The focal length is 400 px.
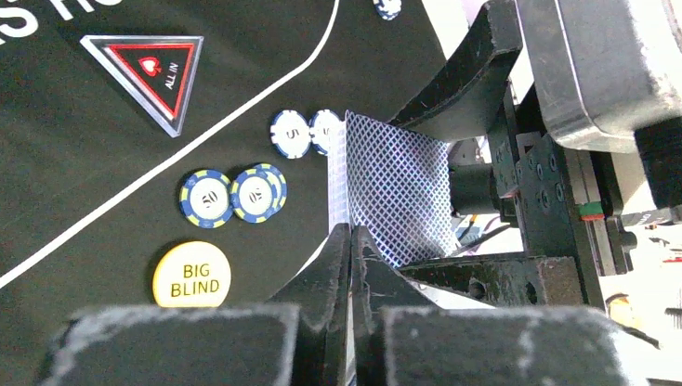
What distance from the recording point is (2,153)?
201 millimetres

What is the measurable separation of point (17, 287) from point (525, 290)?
23.3 cm

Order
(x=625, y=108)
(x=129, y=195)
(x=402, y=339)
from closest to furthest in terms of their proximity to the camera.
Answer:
1. (x=402, y=339)
2. (x=625, y=108)
3. (x=129, y=195)

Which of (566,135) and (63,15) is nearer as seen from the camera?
(566,135)

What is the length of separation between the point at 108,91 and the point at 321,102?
0.174 metres

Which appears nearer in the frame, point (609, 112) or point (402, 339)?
point (402, 339)

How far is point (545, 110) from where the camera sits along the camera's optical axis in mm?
82

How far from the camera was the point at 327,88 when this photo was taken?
1.207 feet

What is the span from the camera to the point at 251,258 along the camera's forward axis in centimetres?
30.0

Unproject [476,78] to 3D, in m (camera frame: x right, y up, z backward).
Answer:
(0.051, 0.044, -0.149)

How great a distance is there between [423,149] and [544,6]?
0.121 metres

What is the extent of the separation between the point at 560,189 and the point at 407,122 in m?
0.085

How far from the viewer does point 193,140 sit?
0.897 feet

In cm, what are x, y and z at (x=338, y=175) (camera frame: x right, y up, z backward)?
(-0.1, 0.7, -16.7)

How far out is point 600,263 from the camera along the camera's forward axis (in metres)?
0.121

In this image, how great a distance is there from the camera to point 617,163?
11.6 centimetres

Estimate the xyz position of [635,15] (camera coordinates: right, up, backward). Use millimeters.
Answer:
(52, 32, -68)

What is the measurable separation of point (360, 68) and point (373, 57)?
0.028m

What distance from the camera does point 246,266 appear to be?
0.974ft

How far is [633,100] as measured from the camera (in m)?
0.069

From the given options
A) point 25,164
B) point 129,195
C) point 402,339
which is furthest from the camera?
point 129,195

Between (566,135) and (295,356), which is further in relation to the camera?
(566,135)

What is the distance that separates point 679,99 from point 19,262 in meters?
0.263
